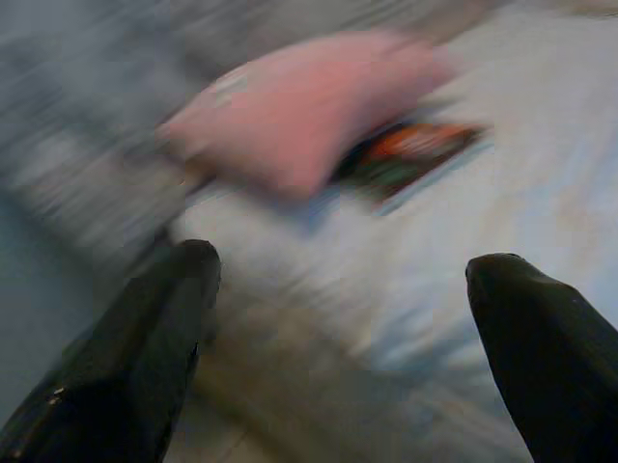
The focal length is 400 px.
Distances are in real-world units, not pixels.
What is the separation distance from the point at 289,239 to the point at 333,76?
0.223 meters

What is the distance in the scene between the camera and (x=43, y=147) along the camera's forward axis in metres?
0.484

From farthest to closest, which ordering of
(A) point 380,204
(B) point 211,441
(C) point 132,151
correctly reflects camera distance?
(B) point 211,441, (C) point 132,151, (A) point 380,204

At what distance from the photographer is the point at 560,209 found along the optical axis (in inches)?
15.44

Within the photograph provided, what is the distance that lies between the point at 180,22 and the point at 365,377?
56.3 cm

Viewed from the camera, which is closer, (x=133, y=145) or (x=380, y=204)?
(x=380, y=204)

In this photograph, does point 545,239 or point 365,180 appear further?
point 365,180

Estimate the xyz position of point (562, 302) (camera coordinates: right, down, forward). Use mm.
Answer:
(45, 13, 71)

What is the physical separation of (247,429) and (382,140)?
69.3 cm

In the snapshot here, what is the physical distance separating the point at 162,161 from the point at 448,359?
47.4 centimetres

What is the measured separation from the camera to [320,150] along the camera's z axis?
45.2 cm

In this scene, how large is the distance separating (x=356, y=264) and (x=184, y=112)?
0.331 metres

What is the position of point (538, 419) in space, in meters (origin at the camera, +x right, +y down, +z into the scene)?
(0.041, 0.035, 0.072)

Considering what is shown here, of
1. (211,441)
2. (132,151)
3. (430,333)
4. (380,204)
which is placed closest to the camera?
(430,333)

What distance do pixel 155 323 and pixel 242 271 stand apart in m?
0.436

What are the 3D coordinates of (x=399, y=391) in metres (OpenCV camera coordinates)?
(0.081, 0.151, 0.371)

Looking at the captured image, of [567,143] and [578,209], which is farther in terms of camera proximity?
[567,143]

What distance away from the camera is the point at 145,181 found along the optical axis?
1.827 feet

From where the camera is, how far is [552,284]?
0.077 m

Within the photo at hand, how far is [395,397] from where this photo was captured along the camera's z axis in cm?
38.1

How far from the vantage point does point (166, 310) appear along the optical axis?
0.070m

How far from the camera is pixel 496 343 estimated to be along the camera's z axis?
87 millimetres

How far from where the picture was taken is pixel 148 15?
0.558 m
